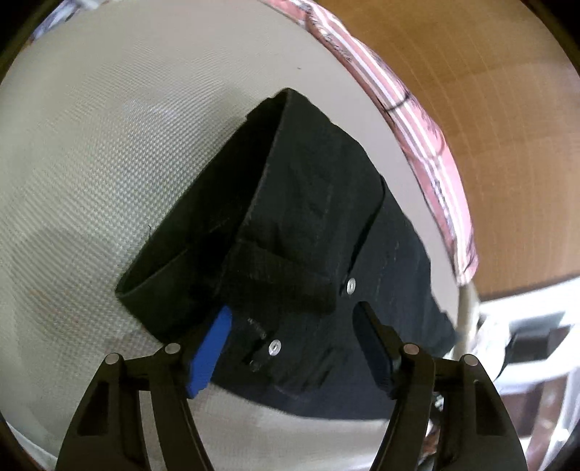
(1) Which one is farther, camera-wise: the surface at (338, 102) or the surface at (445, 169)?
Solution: That's the surface at (445, 169).
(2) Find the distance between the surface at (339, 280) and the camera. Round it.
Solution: Around 14 centimetres.
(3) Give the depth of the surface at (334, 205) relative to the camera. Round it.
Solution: 14 centimetres or so.
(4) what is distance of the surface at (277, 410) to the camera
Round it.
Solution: Depth: 13 centimetres.
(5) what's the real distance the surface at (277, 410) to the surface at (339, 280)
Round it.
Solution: roughly 10 centimetres
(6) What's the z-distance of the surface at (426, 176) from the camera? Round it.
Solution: Approximately 42 centimetres.
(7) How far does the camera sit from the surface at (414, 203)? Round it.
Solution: I'd estimate 39 centimetres.
